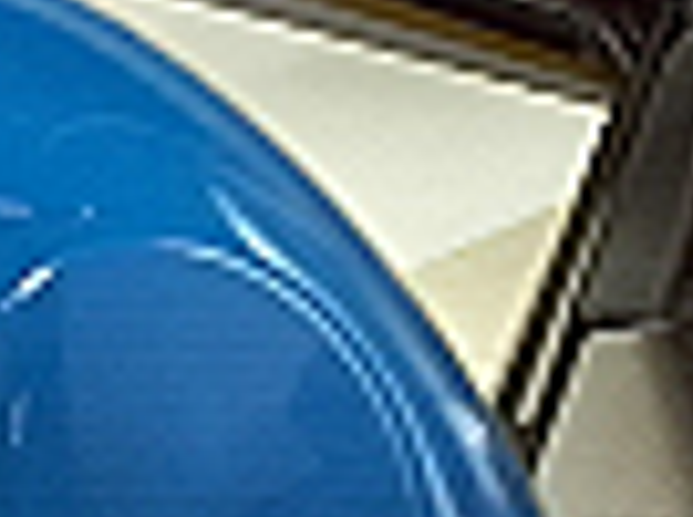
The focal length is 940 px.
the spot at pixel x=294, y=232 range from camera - 12 centimetres.
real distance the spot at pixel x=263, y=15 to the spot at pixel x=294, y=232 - 37 centimetres.
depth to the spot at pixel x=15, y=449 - 20 centimetres.
